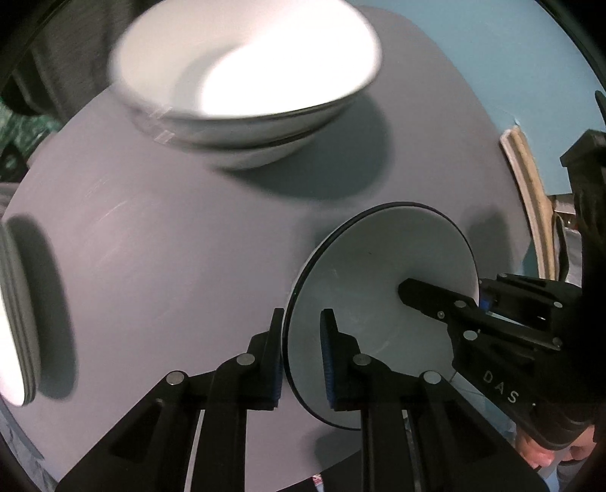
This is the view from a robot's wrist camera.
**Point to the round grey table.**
(x=171, y=265)

